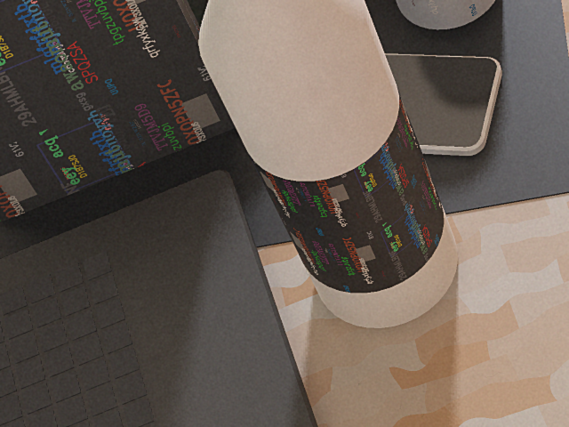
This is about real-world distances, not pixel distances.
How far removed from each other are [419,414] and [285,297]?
121 millimetres

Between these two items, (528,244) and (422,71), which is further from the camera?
(422,71)

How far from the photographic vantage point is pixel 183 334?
1.230 m

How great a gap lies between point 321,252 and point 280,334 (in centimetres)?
8.3

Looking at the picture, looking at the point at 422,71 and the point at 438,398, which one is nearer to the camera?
the point at 438,398

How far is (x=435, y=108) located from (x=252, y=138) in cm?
23.4

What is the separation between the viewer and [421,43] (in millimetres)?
1319

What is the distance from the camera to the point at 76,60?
1.235 metres

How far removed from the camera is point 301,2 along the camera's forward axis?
1007 millimetres

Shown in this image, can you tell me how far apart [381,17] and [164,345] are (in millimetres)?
271

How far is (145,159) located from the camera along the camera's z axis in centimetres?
132.2

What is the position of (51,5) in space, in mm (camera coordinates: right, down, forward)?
(-136, -121, 1195)

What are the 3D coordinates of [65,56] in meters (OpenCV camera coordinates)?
(-0.131, -0.094, 1.230)

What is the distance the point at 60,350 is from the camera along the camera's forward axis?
1247 mm

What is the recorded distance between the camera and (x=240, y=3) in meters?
1.004

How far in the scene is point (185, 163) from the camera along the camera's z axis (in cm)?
131.8

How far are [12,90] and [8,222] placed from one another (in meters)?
0.122

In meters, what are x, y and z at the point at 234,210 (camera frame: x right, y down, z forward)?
(-0.031, -0.002, 1.271)

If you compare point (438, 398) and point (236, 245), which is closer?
point (438, 398)

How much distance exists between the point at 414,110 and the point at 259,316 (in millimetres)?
168

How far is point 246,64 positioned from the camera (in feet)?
3.348
